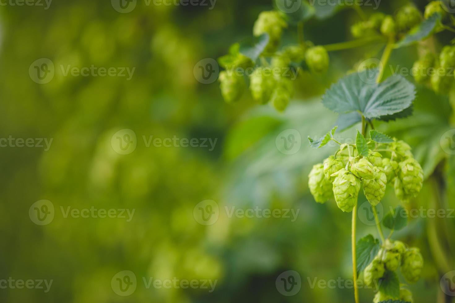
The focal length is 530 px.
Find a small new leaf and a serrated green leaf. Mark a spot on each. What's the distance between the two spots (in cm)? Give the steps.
Small new leaf: pixel (366, 251), depth ≈ 42.6 cm
Serrated green leaf: pixel (369, 95), depth ≈ 44.0 cm
Gap in the image plane ≈ 12.8 cm
Depth gap = 44.0 - 42.6 = 1.4 cm
Straight-line distance = √(gap in the image plane² + depth gap²) = √(12.8² + 1.4²) = 12.9 cm
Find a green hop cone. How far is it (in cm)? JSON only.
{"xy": [346, 189], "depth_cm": 36.5}
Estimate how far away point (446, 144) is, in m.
0.528
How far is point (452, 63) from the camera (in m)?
0.439
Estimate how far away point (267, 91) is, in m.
0.474
